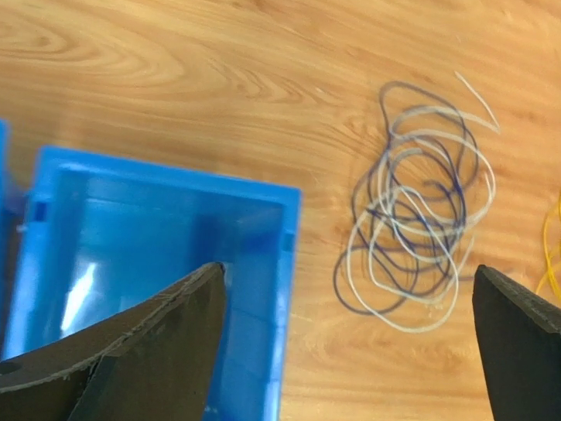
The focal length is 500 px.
[request] For the log: distance between the surface at (342, 320) and the surface at (239, 357)? I need it in cm. Don't use digits.
[reply] twelve centimetres
[request] Of the two, the surface at (342, 320) and the surface at (239, 357), which one is farther back?
[reply] the surface at (342, 320)
[request] the camera and the surface at (337, 87) less than 35 centimetres apart? Yes or no?
[reply] no
[request] Depth estimate for the surface at (353, 175), please. I need it in cm. Don't use digits.
[reply] forty-seven centimetres
[request] Hey, which is nearer the camera, the surface at (108, 392) or the surface at (363, 302)?
[reply] the surface at (108, 392)
[request] What distance separates the surface at (450, 355) from the camera? I need it in cm. Don't use digits.
[reply] forty-nine centimetres
